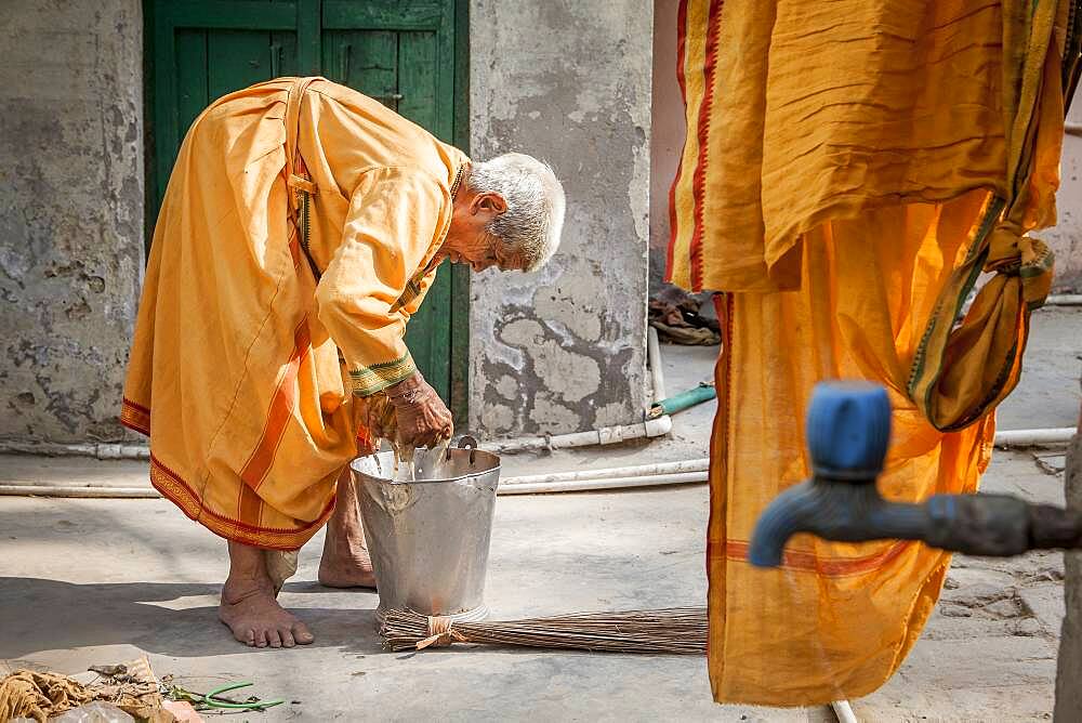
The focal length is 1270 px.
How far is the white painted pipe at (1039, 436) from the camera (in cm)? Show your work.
Endpoints: (994, 440), (1072, 436)
Actual span ≈ 33.8 cm
Span in the image = √((1072 − 994)² + (440 − 436)²) = 78 px
Depth = focal length × actual span ÷ span in the image = 1270 × 33.8 ÷ 78 = 550.3 cm
